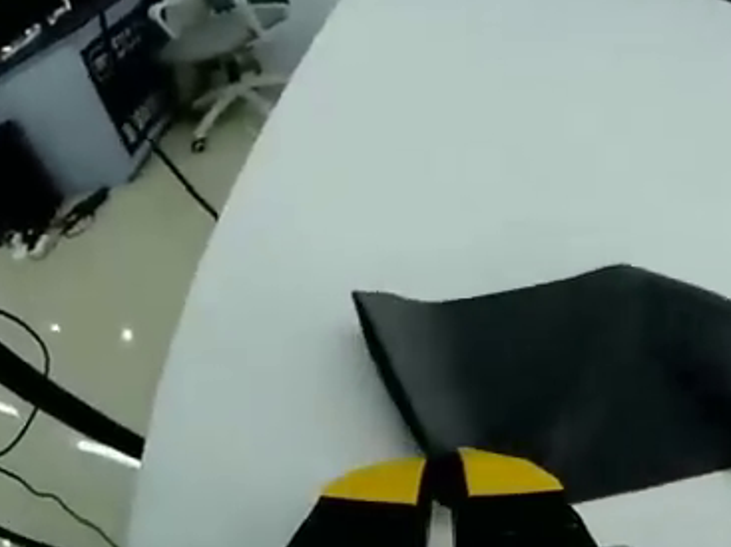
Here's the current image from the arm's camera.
[INFO] the surface at (694,466) distance to camera: 118 millimetres.
[INFO] the surface at (608,516) distance to camera: 118 millimetres.
[INFO] the surface at (146,233) distance to camera: 1401 millimetres.
[INFO] the surface at (654,203) distance to camera: 201 millimetres.
[INFO] the surface at (285,245) distance to camera: 224 millimetres.
[INFO] the surface at (242,392) distance to camera: 176 millimetres.
[INFO] distance camera to the surface at (584,160): 231 millimetres.
